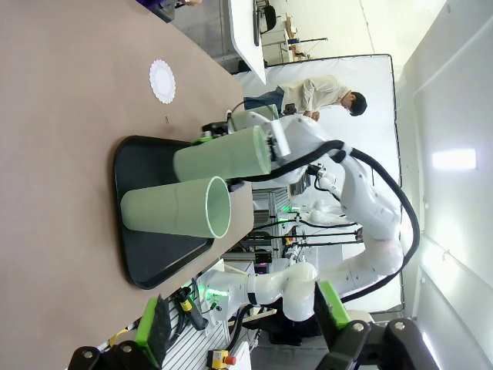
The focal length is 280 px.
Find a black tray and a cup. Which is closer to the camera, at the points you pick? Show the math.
Black tray: pixel (155, 256), depth ≈ 50.5 cm
Cup: pixel (194, 208), depth ≈ 35.3 cm
Compare the depths: 35.3 < 50.5
Closer to the camera: cup
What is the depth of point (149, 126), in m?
0.503
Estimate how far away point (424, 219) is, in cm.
331.3
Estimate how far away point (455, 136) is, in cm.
242.9
